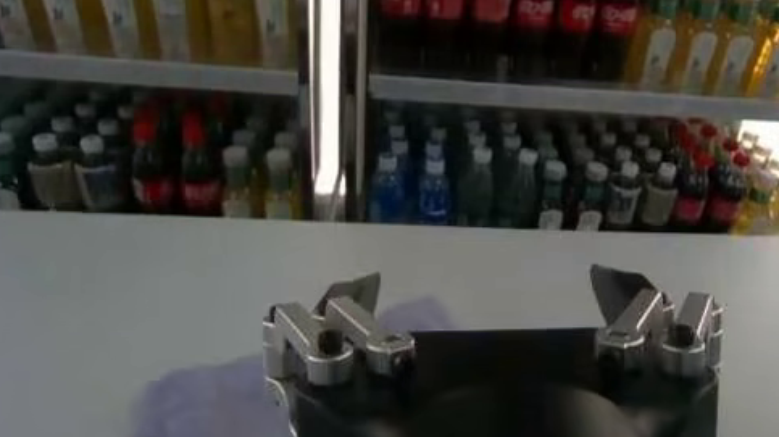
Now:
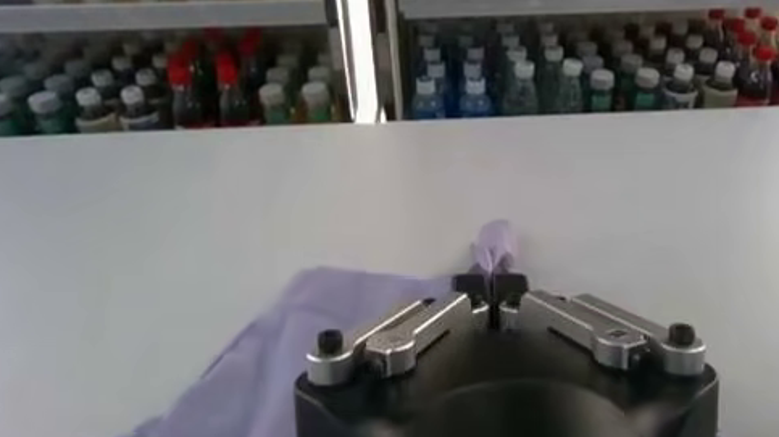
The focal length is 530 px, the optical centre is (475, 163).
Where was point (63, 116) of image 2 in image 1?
[15, 158]
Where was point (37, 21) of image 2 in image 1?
[6, 66]
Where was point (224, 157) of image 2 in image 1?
[192, 248]
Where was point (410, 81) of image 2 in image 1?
[373, 155]
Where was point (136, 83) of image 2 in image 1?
[97, 132]
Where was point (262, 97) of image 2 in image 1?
[225, 158]
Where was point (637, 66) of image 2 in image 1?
[588, 160]
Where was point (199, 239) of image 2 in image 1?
[161, 333]
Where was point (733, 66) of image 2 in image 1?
[674, 168]
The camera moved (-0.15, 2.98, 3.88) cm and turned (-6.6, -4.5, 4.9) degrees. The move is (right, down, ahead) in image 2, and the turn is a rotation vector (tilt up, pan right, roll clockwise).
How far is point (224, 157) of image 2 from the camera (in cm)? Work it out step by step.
Same point in image 1: (192, 248)
Lens distortion: small
Corrected for the turn = (192, 248) rotated by (6.6, 4.5, -4.9) degrees = (252, 205)
Disparity in y = 205 - 157 = 48 px
Pixels from centre = 205 - 163 = 42 px
Depth = (focal length · move down - pixels from centre · move ahead) / disparity = (530 · 2.98 - 42 · 3.88) / 48 = (1579.4 - 162.96) / 48 = 1416.44 / 48 = 29.5 cm
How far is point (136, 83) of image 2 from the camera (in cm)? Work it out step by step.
Same point in image 1: (97, 132)
Lens distortion: small
Corrected for the turn = (97, 132) rotated by (6.6, 4.5, -4.9) degrees = (150, 103)
Disparity in y = 103 - 83 = 20 px
Pixels from centre = 103 - 163 = -60 px
Depth = (focal length · move down - pixels from centre · move ahead) / disparity = (530 · 2.98 - (-60) · 3.88) / 20 = (1579.4 - (-232.8)) / 20 = 1812.2 / 20 = 90.6 cm
